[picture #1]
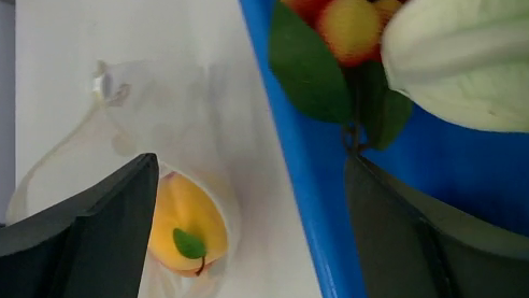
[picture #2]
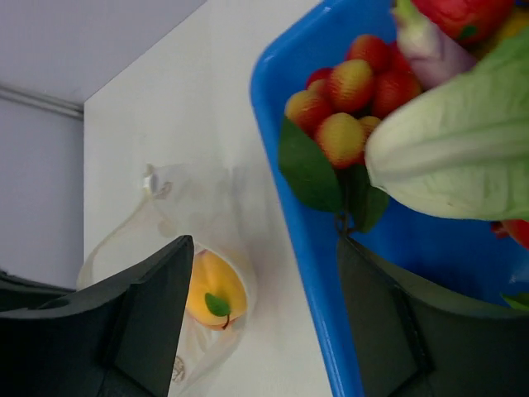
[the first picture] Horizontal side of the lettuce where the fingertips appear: left
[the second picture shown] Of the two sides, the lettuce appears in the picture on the right.
